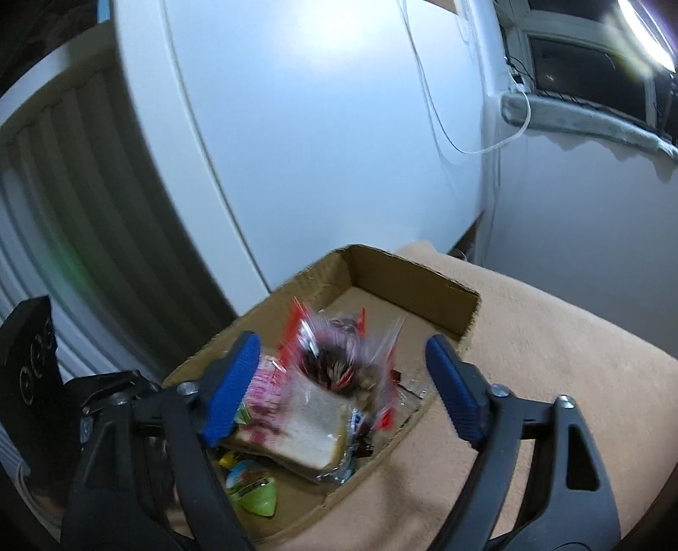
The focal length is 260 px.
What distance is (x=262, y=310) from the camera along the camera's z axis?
24.5 centimetres

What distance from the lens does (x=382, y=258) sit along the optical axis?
26.0 cm

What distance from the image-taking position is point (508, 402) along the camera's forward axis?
61mm

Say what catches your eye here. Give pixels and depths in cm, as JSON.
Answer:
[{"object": "bread", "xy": [305, 432], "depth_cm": 14.0}]

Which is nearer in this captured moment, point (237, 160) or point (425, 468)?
point (425, 468)

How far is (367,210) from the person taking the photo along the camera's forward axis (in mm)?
323

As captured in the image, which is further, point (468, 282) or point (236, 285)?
point (468, 282)

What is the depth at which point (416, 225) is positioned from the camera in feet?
1.368

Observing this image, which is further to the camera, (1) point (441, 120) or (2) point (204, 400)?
(1) point (441, 120)

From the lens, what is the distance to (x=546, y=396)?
15.1cm

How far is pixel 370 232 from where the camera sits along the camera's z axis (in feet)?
1.118

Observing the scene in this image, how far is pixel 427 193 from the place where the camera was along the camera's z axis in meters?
0.409

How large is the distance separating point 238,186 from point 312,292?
137 mm

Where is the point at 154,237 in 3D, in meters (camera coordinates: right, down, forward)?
(-0.229, -0.037, 0.261)

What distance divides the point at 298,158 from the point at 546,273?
0.715 m

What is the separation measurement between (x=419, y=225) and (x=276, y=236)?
0.875 feet

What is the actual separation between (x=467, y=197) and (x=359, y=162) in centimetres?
37.2

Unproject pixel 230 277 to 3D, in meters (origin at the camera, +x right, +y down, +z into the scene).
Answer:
(-0.096, 0.009, 0.215)
